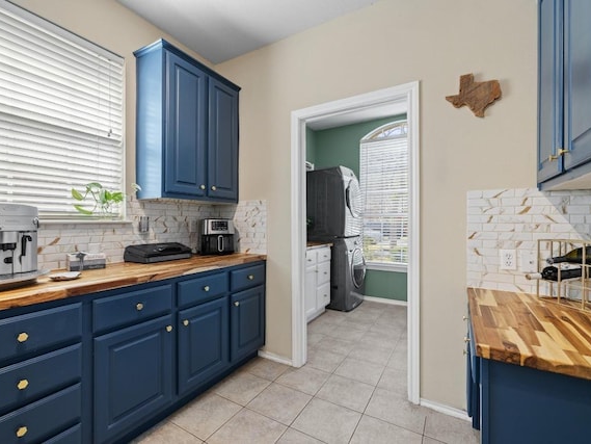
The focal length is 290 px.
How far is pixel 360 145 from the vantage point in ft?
14.7

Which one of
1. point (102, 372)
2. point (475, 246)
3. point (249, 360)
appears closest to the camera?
point (102, 372)

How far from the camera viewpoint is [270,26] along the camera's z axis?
7.56 feet

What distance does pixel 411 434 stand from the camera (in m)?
1.65

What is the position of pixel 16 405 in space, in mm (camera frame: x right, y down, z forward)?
(-1073, 702, 1076)

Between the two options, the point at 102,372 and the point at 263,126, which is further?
the point at 263,126

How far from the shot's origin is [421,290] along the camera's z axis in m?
1.91

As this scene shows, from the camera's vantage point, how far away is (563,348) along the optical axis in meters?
0.88

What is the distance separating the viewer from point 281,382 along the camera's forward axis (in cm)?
217

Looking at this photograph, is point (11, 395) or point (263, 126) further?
point (263, 126)

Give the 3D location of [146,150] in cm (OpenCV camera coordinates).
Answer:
(-109, -53, 208)

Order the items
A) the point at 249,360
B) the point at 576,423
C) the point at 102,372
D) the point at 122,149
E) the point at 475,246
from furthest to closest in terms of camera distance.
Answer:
1. the point at 249,360
2. the point at 122,149
3. the point at 475,246
4. the point at 102,372
5. the point at 576,423

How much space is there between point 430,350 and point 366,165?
3066 mm

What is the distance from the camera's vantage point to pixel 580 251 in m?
1.35

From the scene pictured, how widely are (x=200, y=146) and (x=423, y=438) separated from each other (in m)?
2.42

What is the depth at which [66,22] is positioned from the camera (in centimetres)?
175

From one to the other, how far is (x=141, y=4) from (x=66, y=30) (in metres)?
0.57

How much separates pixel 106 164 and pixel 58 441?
63.0 inches

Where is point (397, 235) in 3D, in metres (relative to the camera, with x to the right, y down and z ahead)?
(1.48, 0.20, 4.23)

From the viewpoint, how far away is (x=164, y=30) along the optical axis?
2.34 m

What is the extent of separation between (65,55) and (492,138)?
2648 mm

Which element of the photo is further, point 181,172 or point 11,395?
point 181,172

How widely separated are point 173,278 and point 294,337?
1179 millimetres
